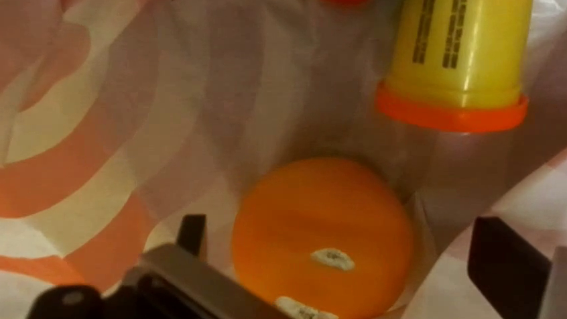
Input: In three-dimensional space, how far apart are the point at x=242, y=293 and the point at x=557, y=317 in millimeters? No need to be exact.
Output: 61 mm.
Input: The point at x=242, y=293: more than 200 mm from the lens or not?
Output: No.
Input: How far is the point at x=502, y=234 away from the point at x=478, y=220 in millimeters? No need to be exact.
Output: 12 mm.
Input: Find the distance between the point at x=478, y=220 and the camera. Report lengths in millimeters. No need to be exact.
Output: 162 mm.
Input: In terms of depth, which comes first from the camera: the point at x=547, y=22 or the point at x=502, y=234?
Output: The point at x=502, y=234.
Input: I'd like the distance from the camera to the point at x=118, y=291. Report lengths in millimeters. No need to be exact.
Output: 112 mm.
